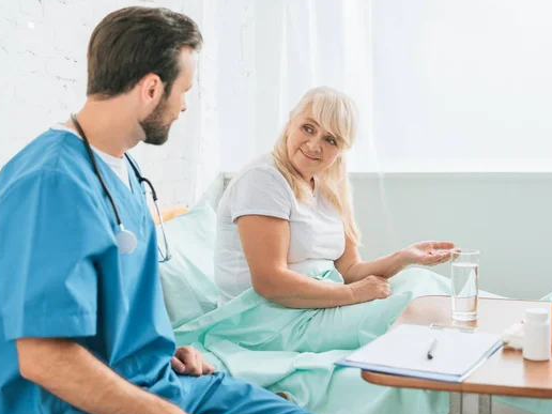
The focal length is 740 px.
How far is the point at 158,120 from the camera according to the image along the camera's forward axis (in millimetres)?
1222

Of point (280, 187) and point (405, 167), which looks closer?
point (280, 187)

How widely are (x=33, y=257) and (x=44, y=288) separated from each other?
0.15ft

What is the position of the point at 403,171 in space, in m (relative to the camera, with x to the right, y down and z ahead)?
(0.48, -0.13, 2.78)

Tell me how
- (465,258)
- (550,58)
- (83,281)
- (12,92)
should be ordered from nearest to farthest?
(83,281), (465,258), (12,92), (550,58)

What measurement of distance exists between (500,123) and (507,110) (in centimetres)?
5

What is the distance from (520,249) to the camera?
265 cm

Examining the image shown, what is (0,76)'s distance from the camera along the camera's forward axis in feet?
5.86

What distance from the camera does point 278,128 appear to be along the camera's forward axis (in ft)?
9.81

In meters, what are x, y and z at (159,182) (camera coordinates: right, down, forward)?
(-0.41, -0.09, 2.65)

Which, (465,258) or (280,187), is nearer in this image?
(465,258)

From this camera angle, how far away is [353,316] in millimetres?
1856

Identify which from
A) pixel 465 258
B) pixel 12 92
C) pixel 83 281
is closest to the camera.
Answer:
pixel 83 281

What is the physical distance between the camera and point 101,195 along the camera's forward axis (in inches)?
45.6

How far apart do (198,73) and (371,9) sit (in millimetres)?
710

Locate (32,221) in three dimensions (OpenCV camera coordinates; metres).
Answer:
(-0.33, 0.02, 1.02)

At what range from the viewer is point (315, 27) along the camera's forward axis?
9.48ft

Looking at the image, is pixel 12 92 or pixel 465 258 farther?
pixel 12 92

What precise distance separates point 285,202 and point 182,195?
0.97 metres

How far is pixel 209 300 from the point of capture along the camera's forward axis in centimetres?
203

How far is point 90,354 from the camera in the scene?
3.45 ft

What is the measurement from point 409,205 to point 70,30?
1.39 meters

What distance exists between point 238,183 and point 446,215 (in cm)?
109
